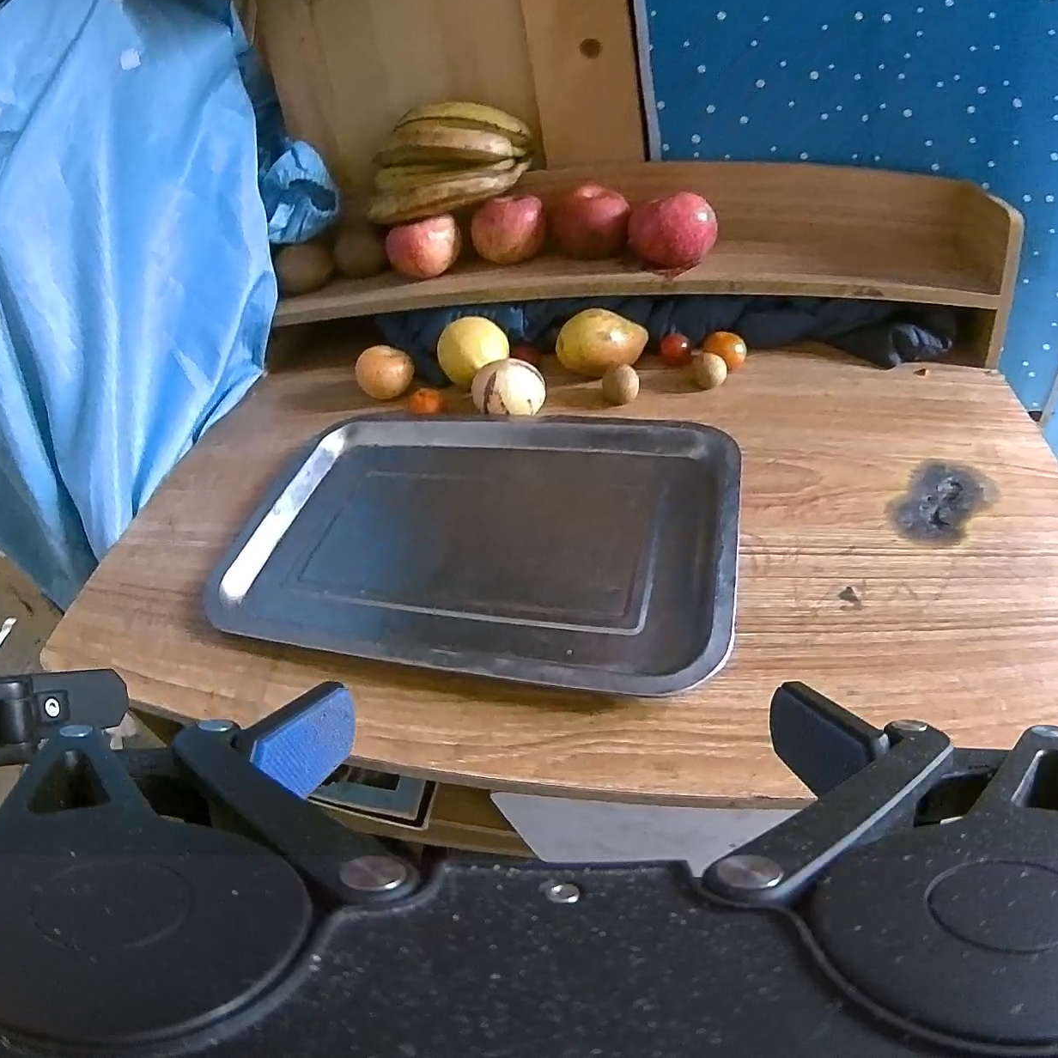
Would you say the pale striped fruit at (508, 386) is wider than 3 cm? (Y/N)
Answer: Y
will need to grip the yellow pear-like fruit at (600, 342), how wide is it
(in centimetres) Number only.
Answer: 6.1
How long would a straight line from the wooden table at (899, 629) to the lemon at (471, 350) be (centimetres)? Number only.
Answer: 34.9
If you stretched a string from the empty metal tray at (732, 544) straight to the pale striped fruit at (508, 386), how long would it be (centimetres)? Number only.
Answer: 19.6
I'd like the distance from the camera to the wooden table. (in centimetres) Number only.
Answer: 28.5
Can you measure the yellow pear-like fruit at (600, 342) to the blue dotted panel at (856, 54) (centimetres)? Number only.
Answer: 34.1
